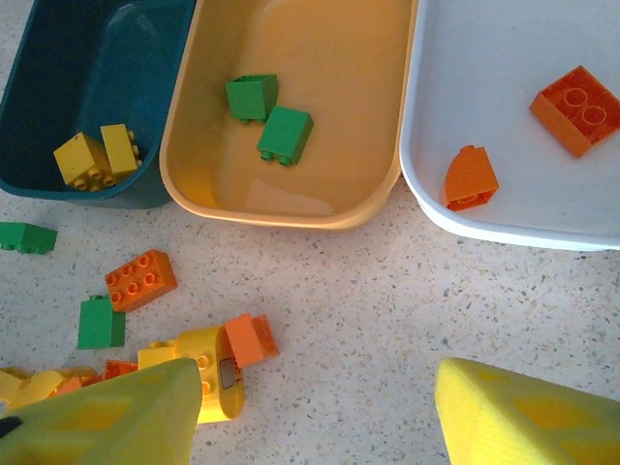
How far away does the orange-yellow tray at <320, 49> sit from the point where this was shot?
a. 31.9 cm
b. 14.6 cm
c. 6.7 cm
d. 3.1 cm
a. 31.9 cm

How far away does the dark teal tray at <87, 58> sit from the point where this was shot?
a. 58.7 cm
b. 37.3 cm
b. 37.3 cm

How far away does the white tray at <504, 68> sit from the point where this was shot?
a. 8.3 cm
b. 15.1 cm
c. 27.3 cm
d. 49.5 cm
c. 27.3 cm

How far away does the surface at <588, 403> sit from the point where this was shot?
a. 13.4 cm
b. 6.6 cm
b. 6.6 cm

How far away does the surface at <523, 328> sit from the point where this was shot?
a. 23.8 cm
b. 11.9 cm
a. 23.8 cm

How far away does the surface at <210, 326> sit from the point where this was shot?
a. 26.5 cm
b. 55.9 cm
a. 26.5 cm

